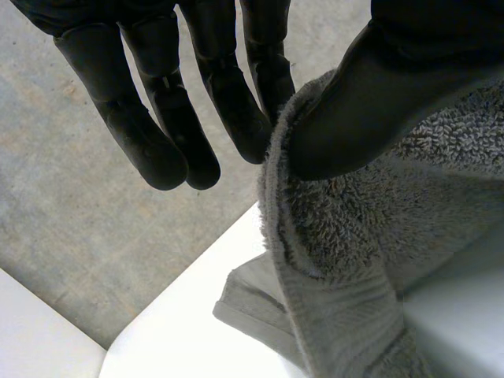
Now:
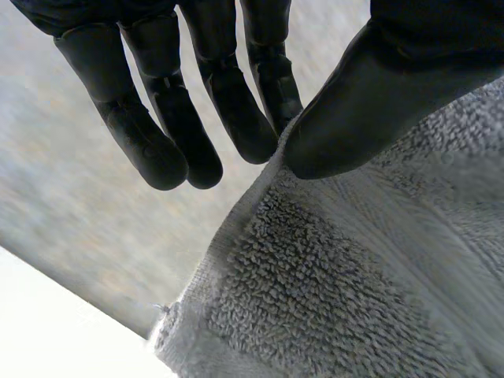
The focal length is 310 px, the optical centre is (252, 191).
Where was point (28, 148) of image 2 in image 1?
[1, 139]
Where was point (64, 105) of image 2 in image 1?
[42, 99]
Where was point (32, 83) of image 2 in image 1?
[12, 76]
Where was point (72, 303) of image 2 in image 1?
[28, 303]
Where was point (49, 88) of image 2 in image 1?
[28, 82]
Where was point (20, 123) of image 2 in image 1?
out of view
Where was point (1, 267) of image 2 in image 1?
out of view
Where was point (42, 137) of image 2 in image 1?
[17, 129]
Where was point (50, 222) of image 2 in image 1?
[16, 216]
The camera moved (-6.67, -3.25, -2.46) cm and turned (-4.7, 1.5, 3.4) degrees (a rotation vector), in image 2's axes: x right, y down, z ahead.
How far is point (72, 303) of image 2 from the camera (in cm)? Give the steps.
Same point in image 1: (28, 303)
Lens distortion: small
With the camera's turn undone = (28, 303) rotated by (4.7, -1.5, -3.4) degrees = (28, 290)
Disparity in x = 28 - 72 = -44 px
Pixels from centre = 28 - 252 = -224 px
Depth = (focal length * move right - pixels from centre * move ahead) / disparity = (310 * (-6.67) - (-224) * (-2.46)) / (-44) = (-2067.7 - 551.04) / (-44) = -2618.74 / (-44) = 59.5 cm
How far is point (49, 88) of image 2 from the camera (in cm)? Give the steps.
Same point in image 1: (28, 82)
Lens distortion: small
With the camera's turn undone = (28, 82) rotated by (4.7, -1.5, -3.4) degrees = (1, 65)
Disparity in x = 1 - 49 = -48 px
Pixels from centre = 1 - 252 = -251 px
Depth = (focal length * move right - pixels from centre * move ahead) / disparity = (310 * (-6.67) - (-251) * (-2.46)) / (-48) = (-2067.7 - 617.46) / (-48) = -2685.16 / (-48) = 55.9 cm
